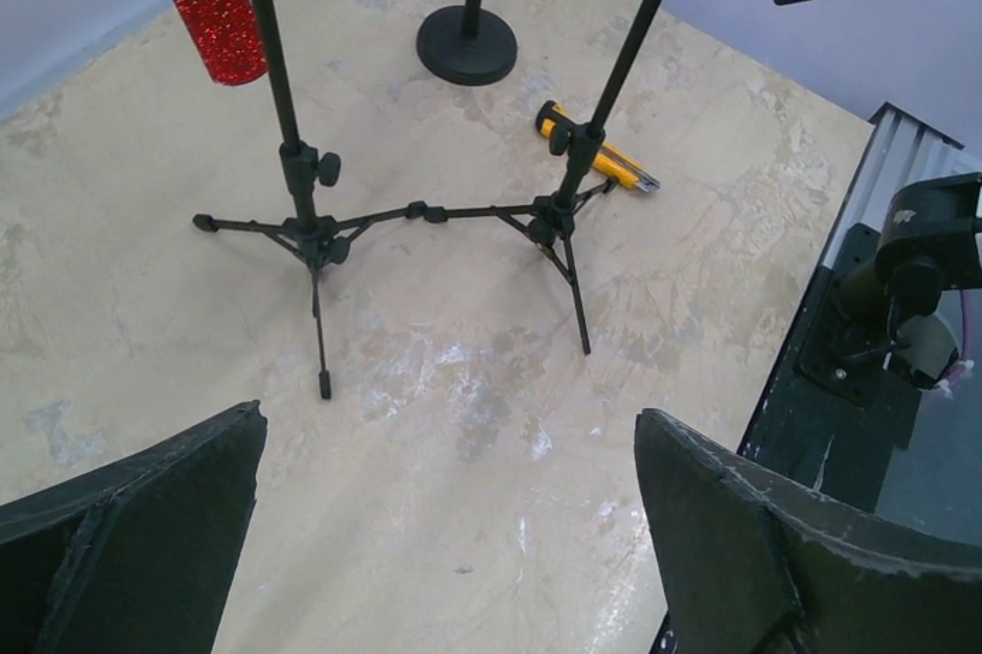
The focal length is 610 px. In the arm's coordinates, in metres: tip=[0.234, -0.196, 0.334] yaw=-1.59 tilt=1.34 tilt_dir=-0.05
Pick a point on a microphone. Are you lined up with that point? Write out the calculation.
Microphone: at (205, 10)
Spot straight below the gripper: (421, 567)
Offset right in the image ≈ -0.133 m
Offset up in the image ≈ 0.254 m
Image right, in the arm's axes = (cos(yaw), sin(yaw)) = (cos(-1.59), sin(-1.59)) = (-0.019, -1.000)
Image up, in the arm's axes = (-sin(yaw), cos(yaw)) = (1.000, -0.019)
Move = offset right × image right + offset up × image up = -0.133 × (-0.019, -1.000) + 0.254 × (1.000, -0.019) = (0.257, 0.128) m
Goal = tip + move = (0.234, -0.196) + (0.257, 0.128) = (0.491, -0.068) m
Length of the move = √(0.257² + 0.128²) = 0.287 m
Lined up (within 0.02 m)? 0.287 ≥ 0.02, so no
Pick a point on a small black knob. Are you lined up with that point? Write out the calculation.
Small black knob: at (329, 163)
Spot straight below the gripper: (421, 567)
Offset right in the image ≈ -0.071 m
Offset up in the image ≈ 0.223 m
Image right, in the arm's axes = (cos(yaw), sin(yaw)) = (cos(-1.59), sin(-1.59)) = (-0.019, -1.000)
Image up, in the arm's axes = (-sin(yaw), cos(yaw)) = (1.000, -0.019)
Move = offset right × image right + offset up × image up = -0.071 × (-0.019, -1.000) + 0.223 × (1.000, -0.019) = (0.224, 0.067) m
Goal = tip + move = (0.234, -0.196) + (0.224, 0.067) = (0.458, -0.129) m
Length of the move = √(0.224² + 0.067²) = 0.234 m
Lined up (within 0.02 m)? 0.234 ≥ 0.02, so no
